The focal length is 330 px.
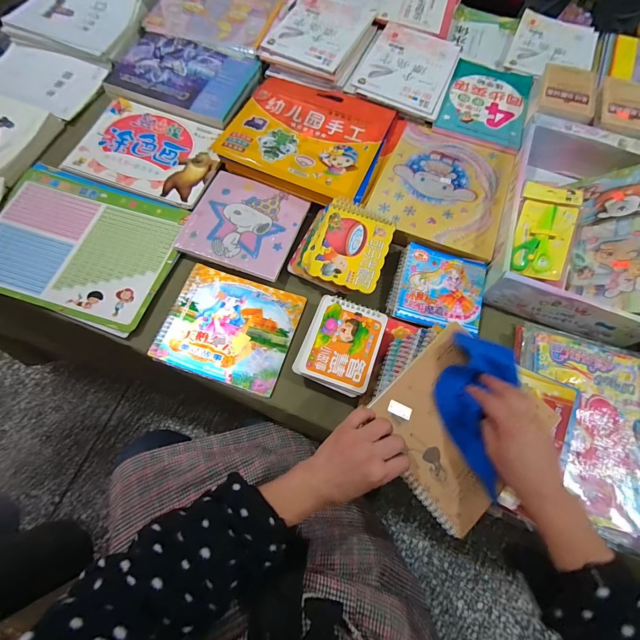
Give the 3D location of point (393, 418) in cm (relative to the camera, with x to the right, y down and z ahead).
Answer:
(9.6, 12.8, 42.9)

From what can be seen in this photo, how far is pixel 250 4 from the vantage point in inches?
33.36

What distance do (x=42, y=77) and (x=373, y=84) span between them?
975 mm

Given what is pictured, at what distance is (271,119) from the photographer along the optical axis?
0.681m

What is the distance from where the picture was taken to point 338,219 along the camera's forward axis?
576mm

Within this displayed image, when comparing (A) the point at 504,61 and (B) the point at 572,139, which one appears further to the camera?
(A) the point at 504,61

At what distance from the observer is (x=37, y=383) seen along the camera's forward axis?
1037mm

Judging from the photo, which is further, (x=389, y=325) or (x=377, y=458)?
(x=389, y=325)

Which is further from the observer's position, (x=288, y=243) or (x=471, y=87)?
(x=471, y=87)

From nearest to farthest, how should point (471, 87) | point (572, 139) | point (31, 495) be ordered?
1. point (572, 139)
2. point (471, 87)
3. point (31, 495)

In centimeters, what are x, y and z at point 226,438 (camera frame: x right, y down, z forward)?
(-15.7, 20.0, 55.8)

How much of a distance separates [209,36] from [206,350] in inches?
30.37

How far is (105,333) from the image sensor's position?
55.7cm

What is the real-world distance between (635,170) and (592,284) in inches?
10.32

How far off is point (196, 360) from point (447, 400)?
15.18 inches

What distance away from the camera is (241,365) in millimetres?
545

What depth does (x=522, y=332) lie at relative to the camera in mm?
560

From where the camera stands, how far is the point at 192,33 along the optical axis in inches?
31.29

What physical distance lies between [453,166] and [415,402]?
50.1 centimetres

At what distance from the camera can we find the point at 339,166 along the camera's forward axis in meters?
0.641

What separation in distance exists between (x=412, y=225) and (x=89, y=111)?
0.753 metres

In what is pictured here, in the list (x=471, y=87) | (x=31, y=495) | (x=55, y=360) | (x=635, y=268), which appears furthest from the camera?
(x=55, y=360)

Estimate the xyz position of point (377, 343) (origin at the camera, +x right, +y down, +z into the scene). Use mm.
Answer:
(88, 36, 510)
